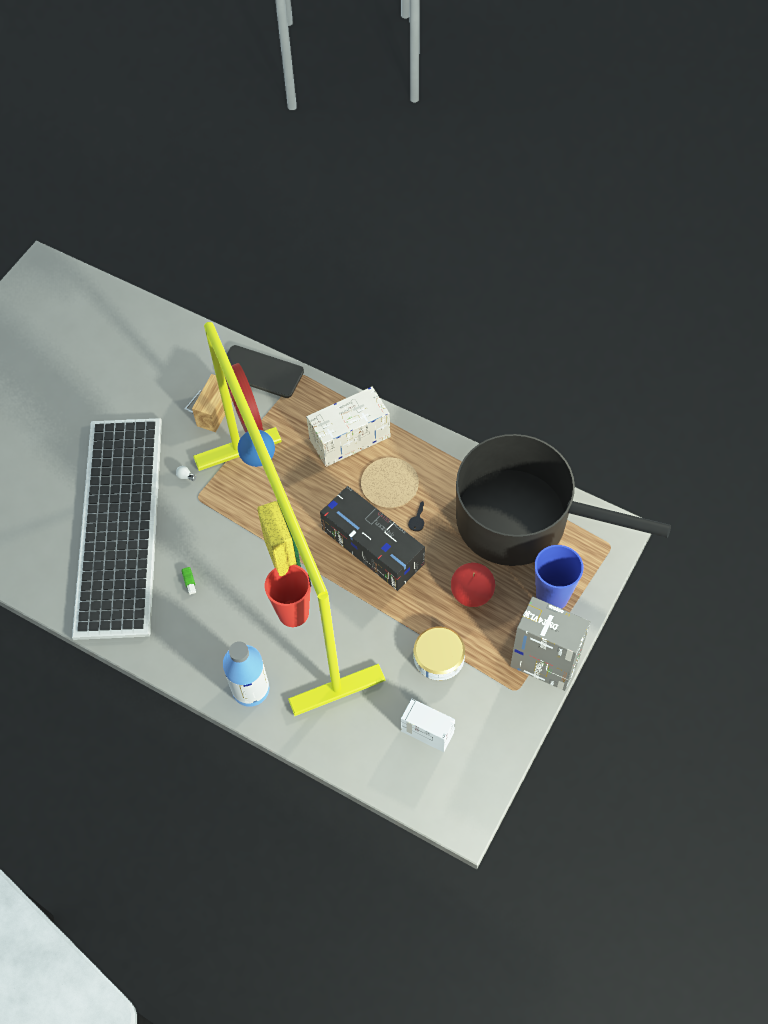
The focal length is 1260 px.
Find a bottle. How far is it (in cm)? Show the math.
Location: (246, 674)
Edges: (227, 680), (263, 668)
Size in pixels = √((263 - 227)² + (680 - 668)²) = 38 px
True size ≈ 5.9 cm
Depth = focal length · true size / size in pixels = 1260 · 5.9 / 38 = 195.6 cm
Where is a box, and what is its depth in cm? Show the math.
Location: (349, 426)
Edges: (312, 443), (386, 409)
Size in pixels = √((386 - 312)² + (443 - 409)²) = 81 px
True size ≈ 14.5 cm
Depth = focal length · true size / size in pixels = 1260 · 14.5 / 81 = 225.6 cm
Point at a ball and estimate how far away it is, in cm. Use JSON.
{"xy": [251, 451], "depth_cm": 189.5}
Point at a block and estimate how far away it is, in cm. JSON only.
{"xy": [209, 406], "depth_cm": 228.8}
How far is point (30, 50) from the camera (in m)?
4.05
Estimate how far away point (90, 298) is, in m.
2.49
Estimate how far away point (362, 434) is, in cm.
225.8
